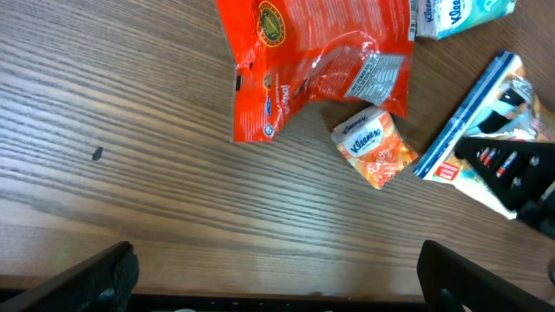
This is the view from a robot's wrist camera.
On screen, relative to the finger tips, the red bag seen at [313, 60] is higher.
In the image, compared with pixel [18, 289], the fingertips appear higher.
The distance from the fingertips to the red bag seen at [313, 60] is 13.0 centimetres.
